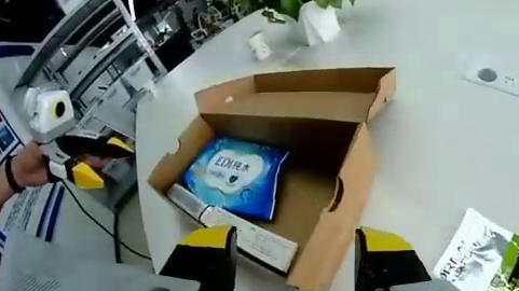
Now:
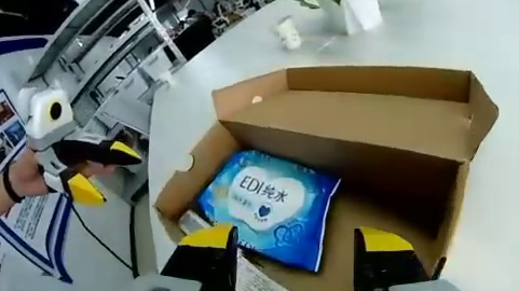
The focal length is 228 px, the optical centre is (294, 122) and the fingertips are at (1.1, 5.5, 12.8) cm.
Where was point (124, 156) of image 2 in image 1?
[119, 150]
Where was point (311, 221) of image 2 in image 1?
[266, 183]
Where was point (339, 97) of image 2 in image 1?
[293, 94]
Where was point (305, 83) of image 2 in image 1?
[269, 86]
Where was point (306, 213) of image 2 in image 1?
[263, 178]
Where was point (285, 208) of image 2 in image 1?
[248, 176]
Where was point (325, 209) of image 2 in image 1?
[276, 173]
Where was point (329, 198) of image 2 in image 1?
[279, 165]
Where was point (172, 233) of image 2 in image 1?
[163, 199]
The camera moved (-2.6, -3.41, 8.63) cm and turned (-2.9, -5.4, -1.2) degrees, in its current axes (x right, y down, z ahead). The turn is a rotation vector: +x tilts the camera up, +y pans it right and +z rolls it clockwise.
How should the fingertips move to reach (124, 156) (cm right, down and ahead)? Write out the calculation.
Same point in image 1: (119, 150)
Lens distortion: too large to triangulate
Depth by eye ≈ 23.0 cm
Right of the camera ≈ -21.7 cm
Down from the camera ≈ 4.4 cm
From the fingertips = (right, down, depth) − fingertips = (-21.7, 4.4, 23.0) − (1.1, 5.5, 12.8) = (-22.8, -1.1, 10.2) cm
Between the fingers? no
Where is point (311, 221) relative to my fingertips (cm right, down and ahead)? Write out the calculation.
Same point in image 1: (266, 183)
Lens distortion: too large to triangulate
Depth by eye ≈ 21.0 cm
Right of the camera ≈ 1.6 cm
Down from the camera ≈ 9.8 cm
From the fingertips = (right, down, depth) − fingertips = (1.6, 9.8, 21.0) − (1.1, 5.5, 12.8) = (0.5, 4.3, 8.2) cm
Between the fingers? no
